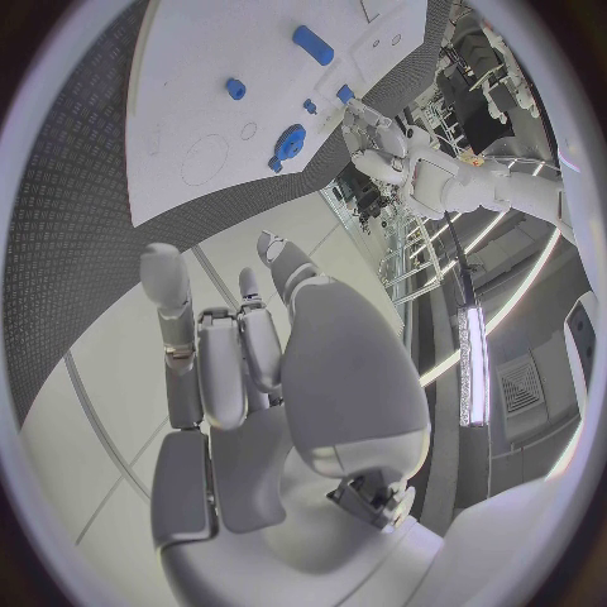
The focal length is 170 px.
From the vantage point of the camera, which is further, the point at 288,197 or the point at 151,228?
the point at 288,197

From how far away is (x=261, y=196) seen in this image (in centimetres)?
37.8

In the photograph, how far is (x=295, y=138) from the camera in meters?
0.234

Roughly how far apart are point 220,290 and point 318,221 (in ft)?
2.997

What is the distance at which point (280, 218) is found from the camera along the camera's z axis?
124.1 centimetres

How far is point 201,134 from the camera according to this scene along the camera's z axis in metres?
0.128

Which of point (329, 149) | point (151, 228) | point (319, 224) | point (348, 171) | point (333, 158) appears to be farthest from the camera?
point (348, 171)

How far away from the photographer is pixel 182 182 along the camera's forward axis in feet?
0.528

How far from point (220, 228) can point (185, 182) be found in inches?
7.50

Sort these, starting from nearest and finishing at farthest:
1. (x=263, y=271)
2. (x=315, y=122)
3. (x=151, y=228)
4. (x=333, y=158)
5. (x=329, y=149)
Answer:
(x=151, y=228) → (x=315, y=122) → (x=329, y=149) → (x=333, y=158) → (x=263, y=271)

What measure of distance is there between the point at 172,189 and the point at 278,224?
1141 millimetres

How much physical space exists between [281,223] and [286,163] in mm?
967

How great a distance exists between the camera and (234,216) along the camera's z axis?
1.185ft

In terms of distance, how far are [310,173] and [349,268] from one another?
3.345 feet

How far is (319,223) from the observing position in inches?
54.98

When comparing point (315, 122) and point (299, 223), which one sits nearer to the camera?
point (315, 122)

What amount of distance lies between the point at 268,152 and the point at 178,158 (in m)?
0.162

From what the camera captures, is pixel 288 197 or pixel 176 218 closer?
pixel 176 218

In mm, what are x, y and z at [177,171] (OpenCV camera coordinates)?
(-135, -119, 141)

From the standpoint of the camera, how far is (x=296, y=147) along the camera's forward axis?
0.820 ft

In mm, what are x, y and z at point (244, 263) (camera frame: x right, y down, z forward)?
(-356, -216, 1094)

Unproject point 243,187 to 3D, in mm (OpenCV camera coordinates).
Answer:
(-104, -177, 286)

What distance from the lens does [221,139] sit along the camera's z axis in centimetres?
15.4
